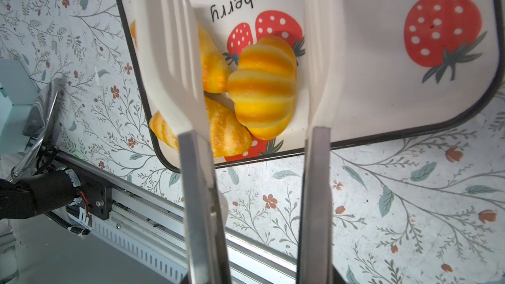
Query: What's the along-axis gap between the gripper tips and the croissant @ (262,81)?
Result: 10.9 cm.
Query: What's the along-axis gap between the gripper tips and the strawberry tray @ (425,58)?
Result: 11.1 cm.
Query: how far to strafe and how far to raise or lower to aim at the croissant @ (262,81)
Result: Right 0.1 cm, up 5.9 cm.
